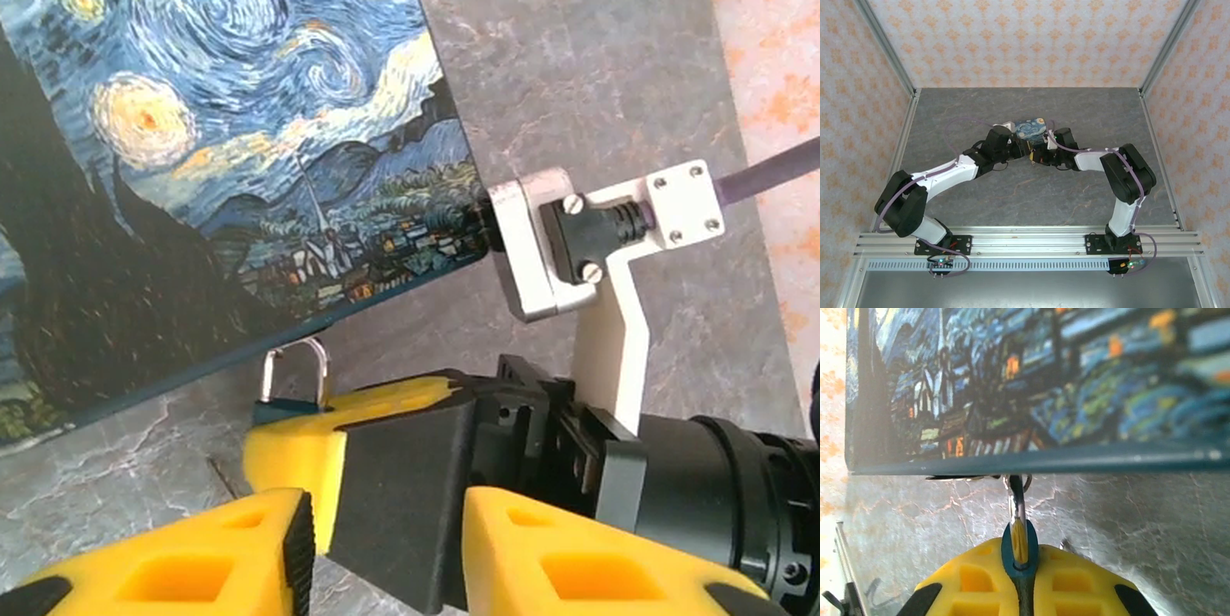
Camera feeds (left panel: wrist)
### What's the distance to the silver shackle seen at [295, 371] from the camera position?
I'd say 24.0 centimetres.

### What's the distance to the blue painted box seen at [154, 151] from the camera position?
I'd say 14.0 centimetres.

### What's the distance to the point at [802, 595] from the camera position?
I'd say 16.1 centimetres.

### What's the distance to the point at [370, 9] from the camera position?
I'd say 19.1 centimetres.

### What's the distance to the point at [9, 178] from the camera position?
I'd say 11.8 centimetres.

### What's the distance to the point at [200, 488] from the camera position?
I'd say 20.8 centimetres.

